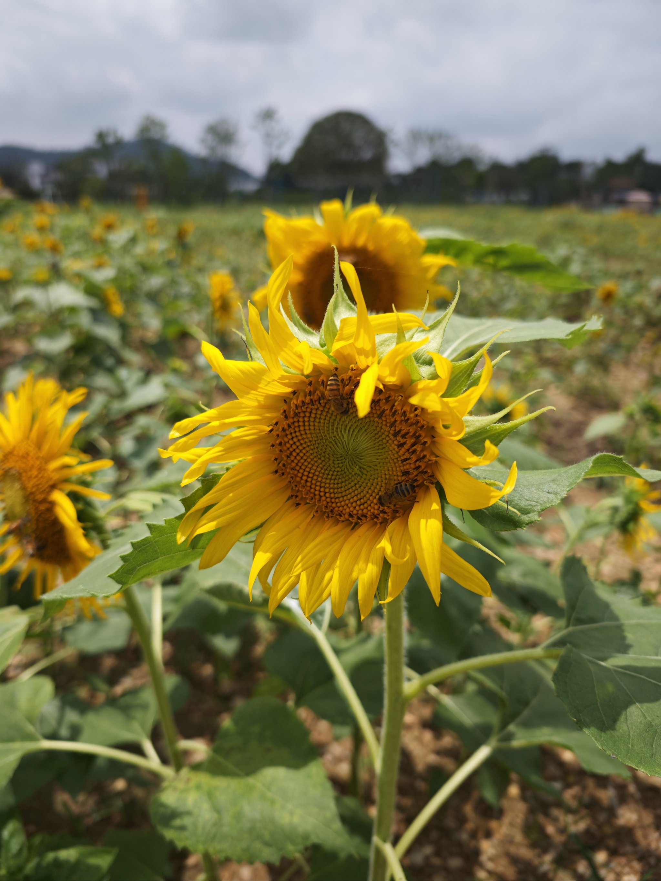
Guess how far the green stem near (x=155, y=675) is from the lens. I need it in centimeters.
35.4
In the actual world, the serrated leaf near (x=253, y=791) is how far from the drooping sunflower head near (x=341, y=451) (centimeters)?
17.1
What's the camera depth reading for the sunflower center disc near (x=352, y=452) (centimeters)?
24.2
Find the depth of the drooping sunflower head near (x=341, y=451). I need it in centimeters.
24.4
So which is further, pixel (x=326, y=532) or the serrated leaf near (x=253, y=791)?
serrated leaf near (x=253, y=791)
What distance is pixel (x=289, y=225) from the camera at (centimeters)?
36.5
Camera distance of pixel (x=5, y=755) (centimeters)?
33.8
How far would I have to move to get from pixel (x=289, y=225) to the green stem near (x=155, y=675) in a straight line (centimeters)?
24.7
